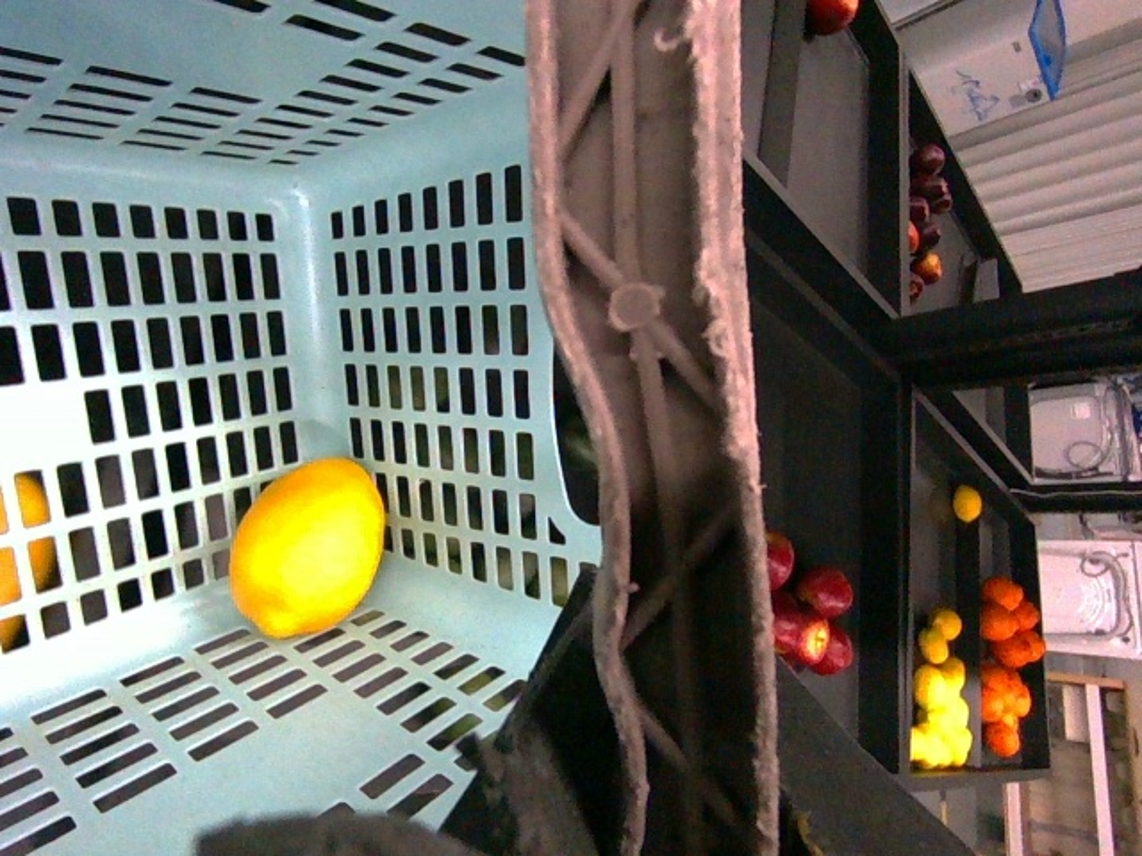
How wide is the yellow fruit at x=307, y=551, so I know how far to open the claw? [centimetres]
7.7 centimetres
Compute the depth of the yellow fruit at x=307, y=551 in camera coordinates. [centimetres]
30.0 centimetres
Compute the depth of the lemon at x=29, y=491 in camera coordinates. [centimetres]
25.9 centimetres
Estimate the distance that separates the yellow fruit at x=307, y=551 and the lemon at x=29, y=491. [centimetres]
10.1 centimetres
